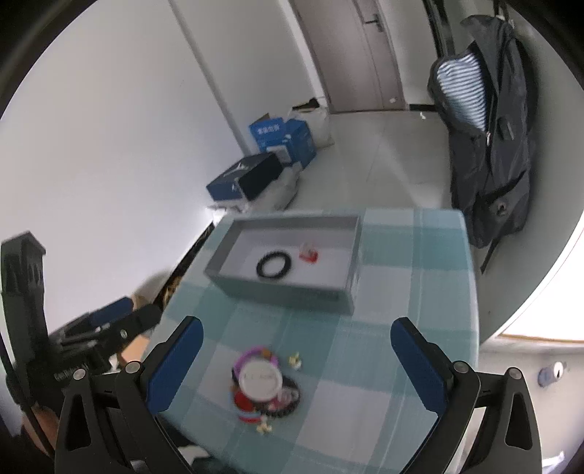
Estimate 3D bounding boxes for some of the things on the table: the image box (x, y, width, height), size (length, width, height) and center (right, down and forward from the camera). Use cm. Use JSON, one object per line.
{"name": "gray open box", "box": [205, 215, 156, 99], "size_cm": [19.2, 10.8, 6.3], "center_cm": [-1.0, 3.1, 28.0]}

